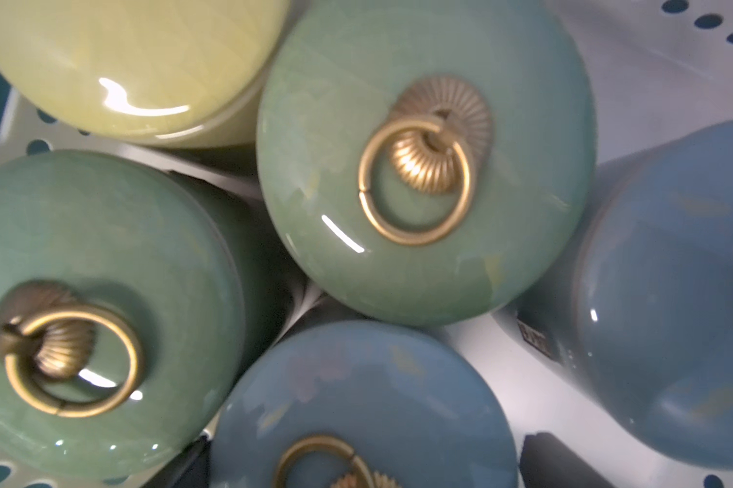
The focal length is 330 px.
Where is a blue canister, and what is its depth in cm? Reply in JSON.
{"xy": [679, 306], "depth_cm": 7.4}
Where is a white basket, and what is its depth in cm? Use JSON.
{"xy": [675, 79], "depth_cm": 15.2}
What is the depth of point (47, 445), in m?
0.08
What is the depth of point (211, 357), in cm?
7.8
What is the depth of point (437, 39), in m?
0.07
